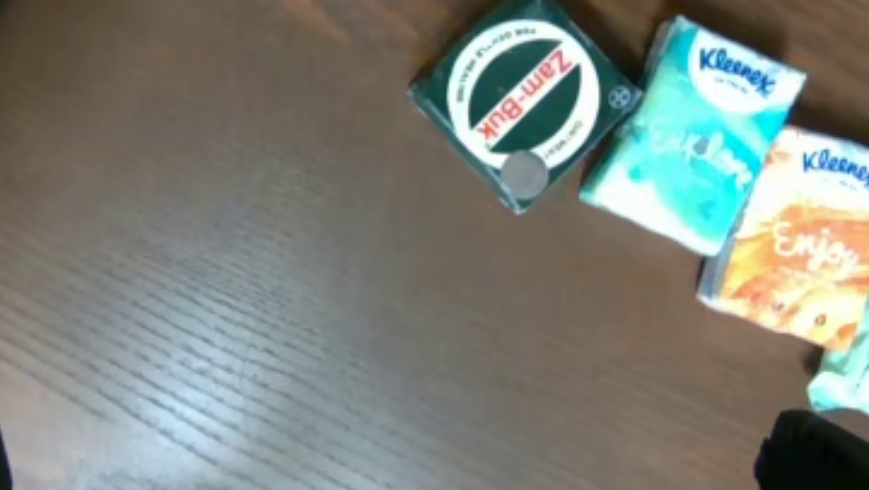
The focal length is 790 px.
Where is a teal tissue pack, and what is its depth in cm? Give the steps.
Position in the image: (677, 170)
Edge pixels: (649, 227), (737, 44)
Span in the image = sqrt((737 - 649)^2 + (227 - 44)^2) = 203 px
Physical span ≈ 7.3 cm
Distance from the camera = focal length * physical span / span in the image = 790 * 7.3 / 203 = 28.4 cm
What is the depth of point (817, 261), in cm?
28.3
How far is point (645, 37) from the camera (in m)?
0.308
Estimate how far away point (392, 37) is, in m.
0.309
